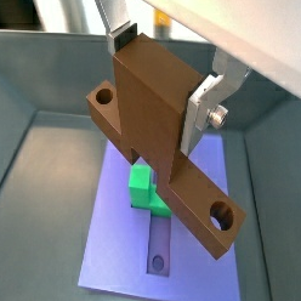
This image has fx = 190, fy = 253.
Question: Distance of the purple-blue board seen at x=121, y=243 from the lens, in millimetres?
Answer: 296 millimetres.

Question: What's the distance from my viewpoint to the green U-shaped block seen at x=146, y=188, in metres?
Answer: 0.277 metres.

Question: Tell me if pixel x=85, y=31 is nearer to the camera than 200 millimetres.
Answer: No.

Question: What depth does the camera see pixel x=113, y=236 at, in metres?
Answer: 0.301 metres.

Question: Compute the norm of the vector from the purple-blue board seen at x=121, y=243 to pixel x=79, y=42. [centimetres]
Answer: 31.0 centimetres.

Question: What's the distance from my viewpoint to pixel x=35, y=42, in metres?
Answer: 0.393 metres.

